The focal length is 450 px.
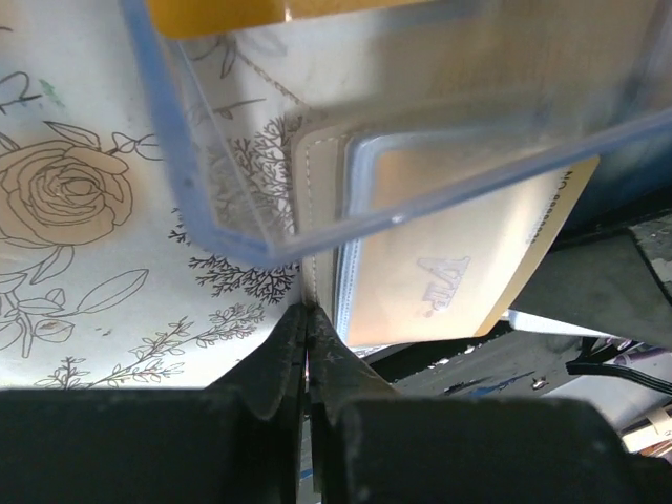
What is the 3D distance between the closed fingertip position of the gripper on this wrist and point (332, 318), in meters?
0.011

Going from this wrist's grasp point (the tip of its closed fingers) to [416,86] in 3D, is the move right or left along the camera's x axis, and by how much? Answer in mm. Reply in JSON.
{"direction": "right", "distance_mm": 29}

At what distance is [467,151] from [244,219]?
0.212 feet

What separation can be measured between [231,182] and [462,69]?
2.44 inches

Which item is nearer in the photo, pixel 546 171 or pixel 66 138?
pixel 66 138

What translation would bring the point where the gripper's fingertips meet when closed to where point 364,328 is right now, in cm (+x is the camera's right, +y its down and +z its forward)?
(2.0, 0.6, 1.1)

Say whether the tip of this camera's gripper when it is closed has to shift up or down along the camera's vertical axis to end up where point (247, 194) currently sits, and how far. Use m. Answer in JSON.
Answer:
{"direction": "up", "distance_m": 0.034}

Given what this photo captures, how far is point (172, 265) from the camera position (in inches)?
4.49

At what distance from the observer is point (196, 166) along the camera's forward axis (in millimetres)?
98

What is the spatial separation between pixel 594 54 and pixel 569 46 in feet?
0.037

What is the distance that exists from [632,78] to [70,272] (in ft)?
0.545

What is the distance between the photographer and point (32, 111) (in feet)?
0.253

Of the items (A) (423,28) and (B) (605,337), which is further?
(B) (605,337)

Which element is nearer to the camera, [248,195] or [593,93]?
[248,195]

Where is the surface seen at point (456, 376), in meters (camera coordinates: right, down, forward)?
(0.065, 0.067, 0.247)

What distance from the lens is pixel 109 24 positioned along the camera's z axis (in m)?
0.074

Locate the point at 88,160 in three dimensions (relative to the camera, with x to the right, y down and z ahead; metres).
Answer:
(-0.049, -0.018, 0.087)

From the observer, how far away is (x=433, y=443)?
0.032 metres

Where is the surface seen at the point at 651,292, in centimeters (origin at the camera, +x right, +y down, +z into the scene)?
(8.9, 1.2, 13.2)

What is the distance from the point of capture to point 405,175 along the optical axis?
0.403ft

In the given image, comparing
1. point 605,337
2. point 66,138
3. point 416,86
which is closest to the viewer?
point 66,138

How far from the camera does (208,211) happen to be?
4.22 inches

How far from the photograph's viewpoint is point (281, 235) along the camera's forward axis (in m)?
0.121

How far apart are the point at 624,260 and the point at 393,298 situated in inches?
2.61

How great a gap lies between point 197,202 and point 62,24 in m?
0.044

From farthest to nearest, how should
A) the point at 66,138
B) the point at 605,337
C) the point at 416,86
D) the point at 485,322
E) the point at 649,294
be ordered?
the point at 605,337 → the point at 485,322 → the point at 649,294 → the point at 416,86 → the point at 66,138

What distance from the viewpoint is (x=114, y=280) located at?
10.9 centimetres
